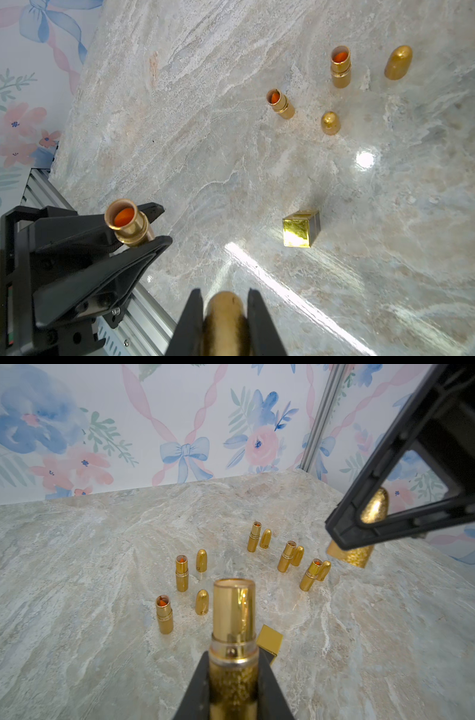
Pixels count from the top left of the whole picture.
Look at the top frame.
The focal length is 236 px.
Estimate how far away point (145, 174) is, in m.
0.395
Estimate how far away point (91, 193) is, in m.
0.457
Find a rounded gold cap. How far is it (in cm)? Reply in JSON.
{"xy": [226, 320], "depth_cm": 7.5}
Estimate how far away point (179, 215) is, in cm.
35.6
